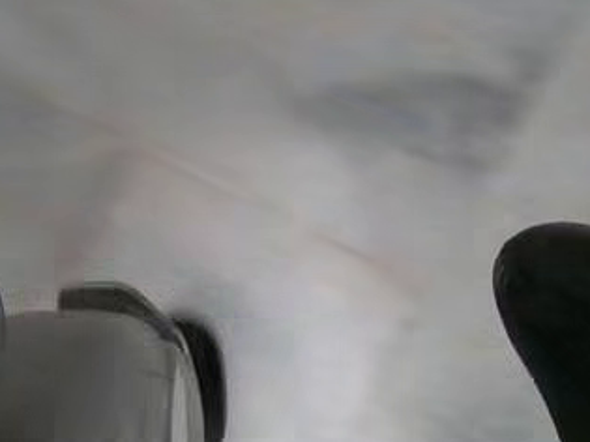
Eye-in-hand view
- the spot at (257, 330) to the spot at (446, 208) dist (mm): 177
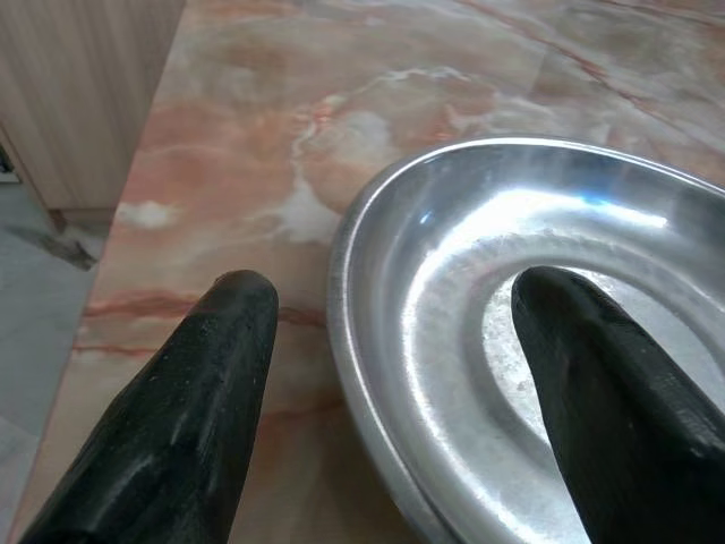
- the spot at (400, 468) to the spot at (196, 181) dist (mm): 150
